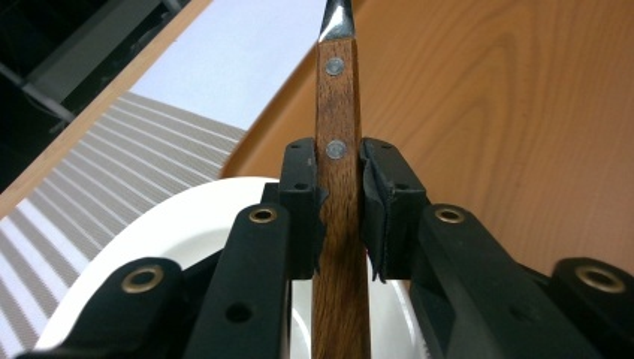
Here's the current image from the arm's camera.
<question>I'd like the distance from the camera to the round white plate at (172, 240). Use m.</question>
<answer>0.199 meters</answer>
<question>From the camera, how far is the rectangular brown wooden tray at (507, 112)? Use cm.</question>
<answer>19.6 centimeters</answer>
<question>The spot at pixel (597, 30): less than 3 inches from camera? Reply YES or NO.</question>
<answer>NO</answer>
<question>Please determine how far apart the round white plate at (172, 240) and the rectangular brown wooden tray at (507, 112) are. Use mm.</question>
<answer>219 millimeters</answer>
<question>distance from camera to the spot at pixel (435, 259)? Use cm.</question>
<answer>6.7 centimeters</answer>
